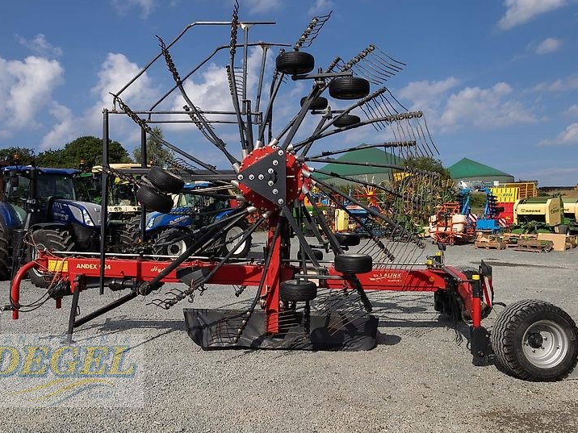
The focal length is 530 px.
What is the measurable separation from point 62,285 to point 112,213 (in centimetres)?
753

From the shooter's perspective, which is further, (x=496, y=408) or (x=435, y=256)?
(x=435, y=256)

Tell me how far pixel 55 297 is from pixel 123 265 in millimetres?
903

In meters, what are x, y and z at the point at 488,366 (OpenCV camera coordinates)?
(1.87, 1.41, 5.03)

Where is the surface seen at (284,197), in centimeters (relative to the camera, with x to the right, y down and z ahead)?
(-4, -16, 466)

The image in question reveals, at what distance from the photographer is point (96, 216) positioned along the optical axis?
10.4 meters

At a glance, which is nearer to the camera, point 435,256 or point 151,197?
point 151,197

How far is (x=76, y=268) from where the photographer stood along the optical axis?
18.0 ft

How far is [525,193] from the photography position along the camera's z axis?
2215cm

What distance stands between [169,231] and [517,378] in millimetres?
8023

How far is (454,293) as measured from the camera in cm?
538

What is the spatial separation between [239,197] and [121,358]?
1.96 metres

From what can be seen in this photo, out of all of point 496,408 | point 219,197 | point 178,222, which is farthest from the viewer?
point 178,222

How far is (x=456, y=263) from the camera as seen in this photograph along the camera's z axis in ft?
43.7

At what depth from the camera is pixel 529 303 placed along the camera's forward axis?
4.72 metres

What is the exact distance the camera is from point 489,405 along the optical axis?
4.14 meters

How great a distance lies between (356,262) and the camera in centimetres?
435

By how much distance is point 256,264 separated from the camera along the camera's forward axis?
5.56 metres

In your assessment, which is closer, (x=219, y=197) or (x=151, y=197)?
(x=151, y=197)

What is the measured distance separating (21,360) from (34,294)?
4094 millimetres

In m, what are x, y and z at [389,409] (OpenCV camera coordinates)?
(0.76, 1.46, 4.07)

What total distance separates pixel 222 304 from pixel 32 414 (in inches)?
166

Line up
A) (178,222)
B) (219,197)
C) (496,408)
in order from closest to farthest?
1. (496,408)
2. (219,197)
3. (178,222)
